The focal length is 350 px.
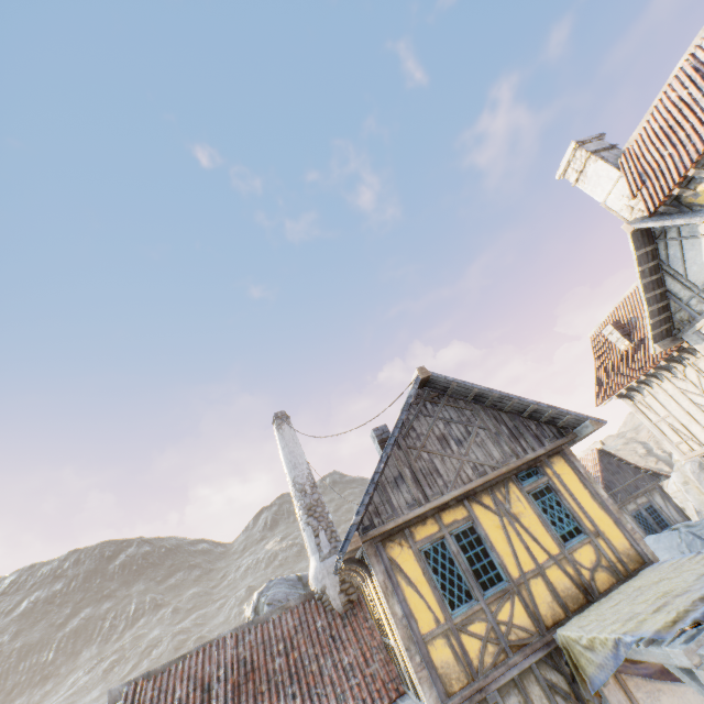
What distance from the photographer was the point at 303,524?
12242 mm

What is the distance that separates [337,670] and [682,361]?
14.0m

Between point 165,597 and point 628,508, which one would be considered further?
point 165,597

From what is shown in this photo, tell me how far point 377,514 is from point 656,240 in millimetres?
11031

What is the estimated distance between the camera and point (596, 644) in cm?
570

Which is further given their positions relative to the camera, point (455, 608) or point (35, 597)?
point (35, 597)

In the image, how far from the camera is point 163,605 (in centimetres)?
7488

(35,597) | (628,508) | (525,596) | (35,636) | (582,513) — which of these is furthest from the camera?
(35,597)

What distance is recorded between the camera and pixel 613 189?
12.7m

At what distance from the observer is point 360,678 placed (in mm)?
8672

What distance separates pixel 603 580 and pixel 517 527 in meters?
1.87

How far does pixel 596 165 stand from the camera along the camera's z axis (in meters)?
12.9

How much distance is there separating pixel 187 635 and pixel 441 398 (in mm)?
73446

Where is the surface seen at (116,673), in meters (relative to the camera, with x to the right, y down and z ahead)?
(-36.59, 49.90, 54.59)

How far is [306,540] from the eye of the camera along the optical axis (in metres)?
12.0

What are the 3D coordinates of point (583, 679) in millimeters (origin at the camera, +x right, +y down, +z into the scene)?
(4060, 5738, 6172)

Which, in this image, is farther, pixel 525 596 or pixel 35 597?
pixel 35 597

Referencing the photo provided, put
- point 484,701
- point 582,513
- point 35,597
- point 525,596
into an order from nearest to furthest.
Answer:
point 484,701, point 525,596, point 582,513, point 35,597

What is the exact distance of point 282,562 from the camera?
79062 mm

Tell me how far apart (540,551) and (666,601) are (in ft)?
7.80

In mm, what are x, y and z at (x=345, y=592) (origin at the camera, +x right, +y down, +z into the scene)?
(-185, 7351, 10766)

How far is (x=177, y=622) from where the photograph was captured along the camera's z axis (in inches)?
2628

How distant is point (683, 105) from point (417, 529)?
1348cm
